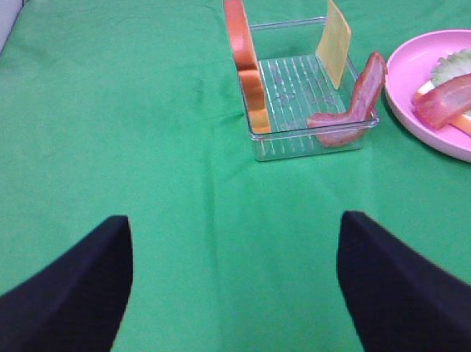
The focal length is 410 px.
(1) Relative to where the hand is now, is the green cloth at x=110, y=114 left or right? Tell me briefly.
Solution: Easy: left.
(2) Going 21 centimetres along the direction the fingers point: short of the green cloth at x=110, y=114 still?
Solution: yes
